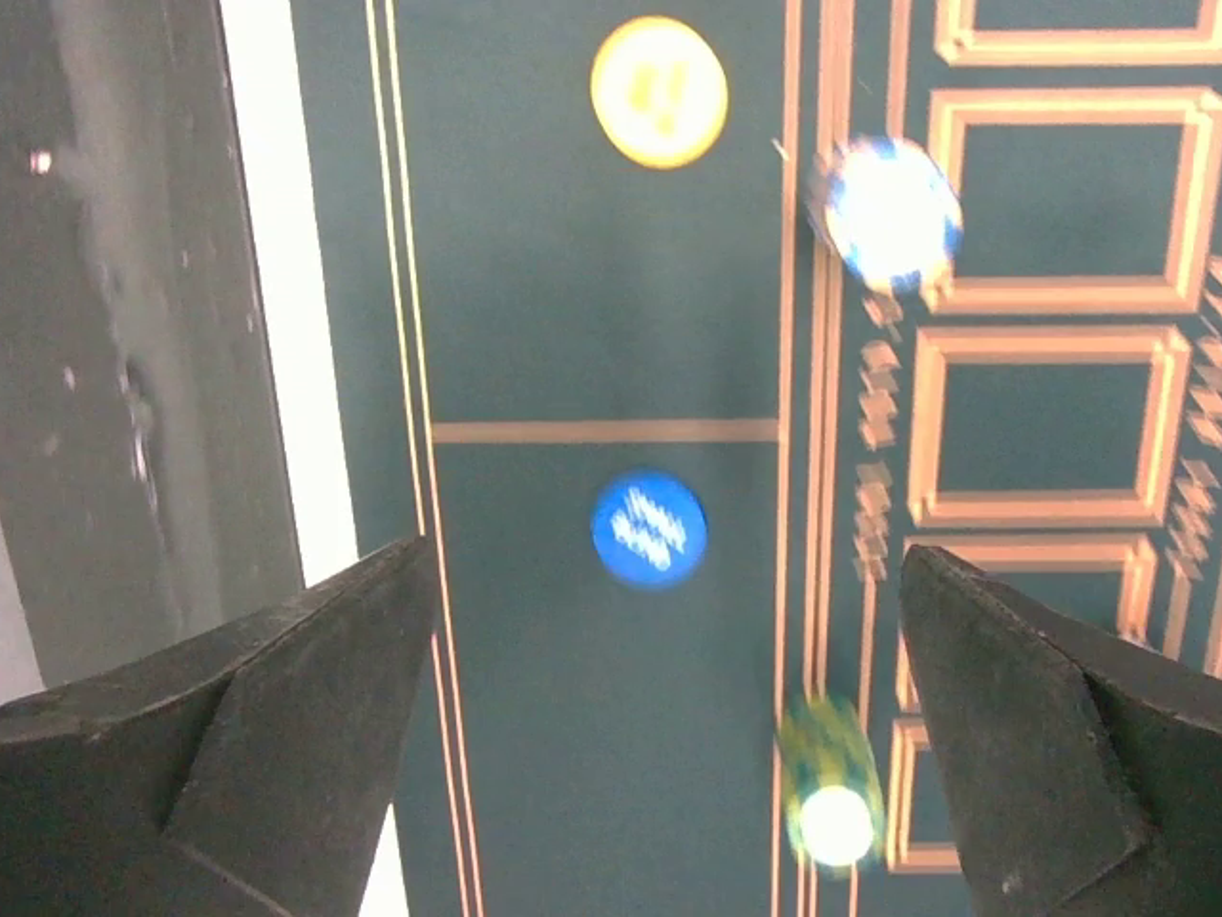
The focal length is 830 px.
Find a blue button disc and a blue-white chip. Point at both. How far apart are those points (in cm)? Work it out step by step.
Blue button disc: at (646, 511), depth ≈ 35.7 cm
Blue-white chip: at (888, 220), depth ≈ 26.1 cm
Offset in the image plane ≈ 12.7 cm
Depth offset = 35.7 - 26.1 = 9.6 cm
Distance = sqrt(offset in the image plane^2 + depth offset^2) = sqrt(12.7^2 + 9.6^2) = 15.9 cm
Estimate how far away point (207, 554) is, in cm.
37.1
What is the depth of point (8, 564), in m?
0.372
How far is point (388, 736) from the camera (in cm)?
12.5
